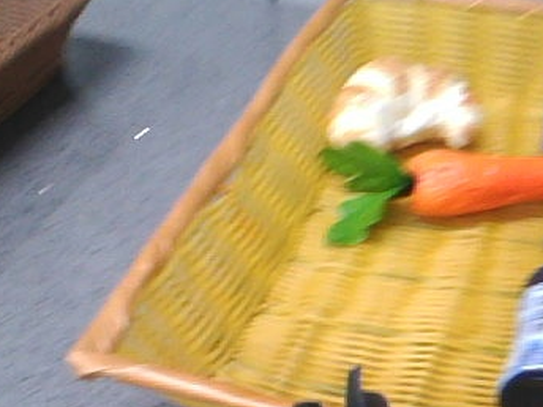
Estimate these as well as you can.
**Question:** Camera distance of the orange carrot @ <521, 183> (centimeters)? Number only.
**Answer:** 44.7

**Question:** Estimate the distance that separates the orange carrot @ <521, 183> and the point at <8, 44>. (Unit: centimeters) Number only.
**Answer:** 34.2

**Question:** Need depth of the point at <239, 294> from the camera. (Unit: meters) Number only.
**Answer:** 0.402

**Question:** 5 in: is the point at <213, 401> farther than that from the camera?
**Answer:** Yes.

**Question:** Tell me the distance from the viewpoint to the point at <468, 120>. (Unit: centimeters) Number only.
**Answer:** 49.3

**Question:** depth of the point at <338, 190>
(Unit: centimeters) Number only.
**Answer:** 49.5

